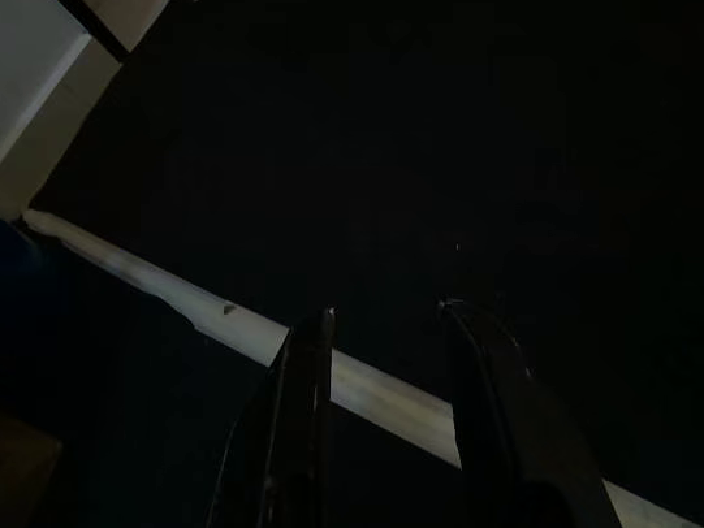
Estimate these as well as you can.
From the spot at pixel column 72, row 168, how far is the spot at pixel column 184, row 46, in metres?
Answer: 0.326 metres.
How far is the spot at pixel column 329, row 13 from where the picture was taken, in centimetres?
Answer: 99.5 centimetres.
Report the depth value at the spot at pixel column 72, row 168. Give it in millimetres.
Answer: 1004 millimetres.
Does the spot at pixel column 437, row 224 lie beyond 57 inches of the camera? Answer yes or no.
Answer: No.
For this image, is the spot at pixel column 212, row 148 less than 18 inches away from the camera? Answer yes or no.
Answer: No.
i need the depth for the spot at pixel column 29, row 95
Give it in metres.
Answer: 0.947 metres.
